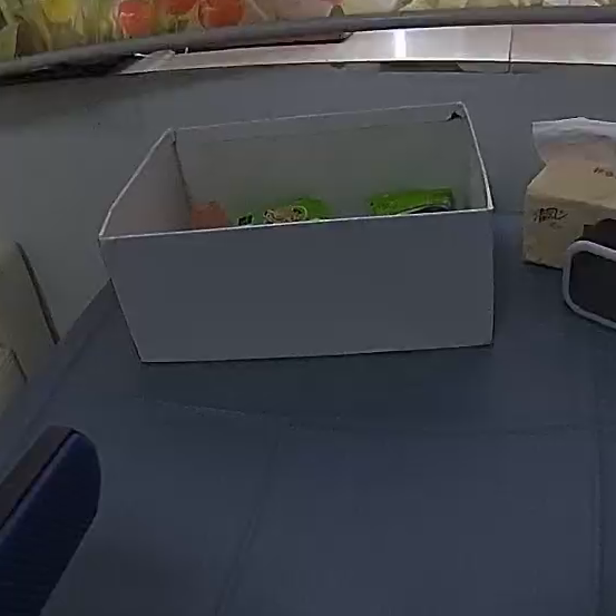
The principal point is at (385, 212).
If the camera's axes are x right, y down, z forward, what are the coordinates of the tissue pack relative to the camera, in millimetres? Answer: (187, -22, 537)
